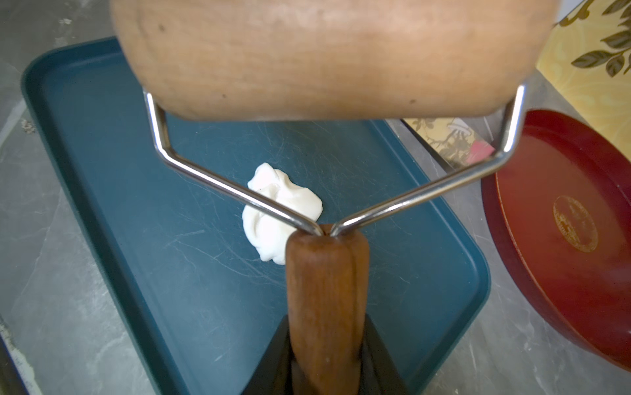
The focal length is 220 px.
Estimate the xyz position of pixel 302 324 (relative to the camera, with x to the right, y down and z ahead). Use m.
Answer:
(-0.006, 0.035, 0.066)

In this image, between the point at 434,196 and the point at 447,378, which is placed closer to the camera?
the point at 434,196

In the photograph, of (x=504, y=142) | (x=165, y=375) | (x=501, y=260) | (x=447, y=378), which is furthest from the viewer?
(x=501, y=260)

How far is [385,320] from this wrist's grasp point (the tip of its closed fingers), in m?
0.118

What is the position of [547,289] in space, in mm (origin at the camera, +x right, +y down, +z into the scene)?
(254, 96, 250)

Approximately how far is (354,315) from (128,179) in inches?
7.94

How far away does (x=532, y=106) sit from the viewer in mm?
376

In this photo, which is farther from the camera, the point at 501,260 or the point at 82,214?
the point at 501,260

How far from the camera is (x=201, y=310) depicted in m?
0.158

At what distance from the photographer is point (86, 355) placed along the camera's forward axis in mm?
141

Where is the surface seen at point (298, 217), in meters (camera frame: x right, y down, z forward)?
(-0.007, 0.005, 0.071)

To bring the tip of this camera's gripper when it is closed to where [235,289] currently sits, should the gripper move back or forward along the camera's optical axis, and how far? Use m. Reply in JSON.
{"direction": "forward", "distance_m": 0.072}

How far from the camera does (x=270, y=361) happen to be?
60 millimetres

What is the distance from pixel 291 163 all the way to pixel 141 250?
13.5 centimetres

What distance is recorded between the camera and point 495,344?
215mm

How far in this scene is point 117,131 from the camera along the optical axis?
0.612 feet

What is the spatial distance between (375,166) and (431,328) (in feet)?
0.500

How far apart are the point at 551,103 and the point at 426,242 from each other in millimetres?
402

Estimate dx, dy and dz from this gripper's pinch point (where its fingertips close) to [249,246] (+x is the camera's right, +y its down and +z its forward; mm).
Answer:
(-59, -15, 85)

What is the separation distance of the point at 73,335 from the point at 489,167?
0.240 meters

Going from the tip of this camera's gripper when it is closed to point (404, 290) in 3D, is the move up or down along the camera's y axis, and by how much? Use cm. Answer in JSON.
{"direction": "down", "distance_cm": 2.7}

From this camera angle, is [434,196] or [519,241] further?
[519,241]

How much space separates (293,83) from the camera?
0.173 feet

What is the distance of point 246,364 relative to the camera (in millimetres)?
155

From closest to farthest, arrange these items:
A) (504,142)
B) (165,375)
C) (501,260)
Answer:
1. (504,142)
2. (165,375)
3. (501,260)

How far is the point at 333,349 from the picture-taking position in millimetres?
65

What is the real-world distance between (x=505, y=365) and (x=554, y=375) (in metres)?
0.061
